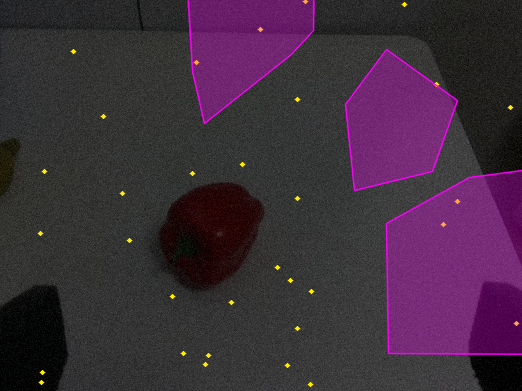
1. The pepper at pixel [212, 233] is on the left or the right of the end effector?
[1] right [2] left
[2]
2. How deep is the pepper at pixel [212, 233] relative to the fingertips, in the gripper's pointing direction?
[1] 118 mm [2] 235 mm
[2]
